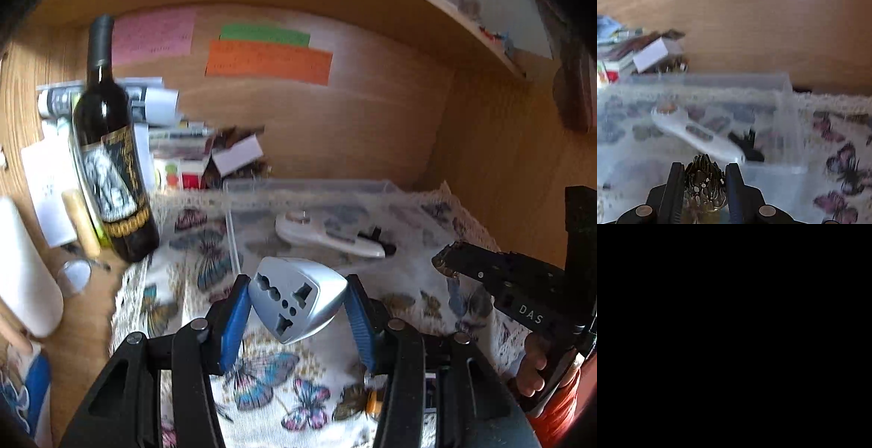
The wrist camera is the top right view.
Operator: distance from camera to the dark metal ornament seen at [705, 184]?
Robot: approx. 4.4 inches
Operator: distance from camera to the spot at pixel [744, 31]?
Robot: approx. 14.9 inches
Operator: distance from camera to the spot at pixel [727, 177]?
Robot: approx. 4.2 inches
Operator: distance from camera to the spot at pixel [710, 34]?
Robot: approx. 15.4 inches
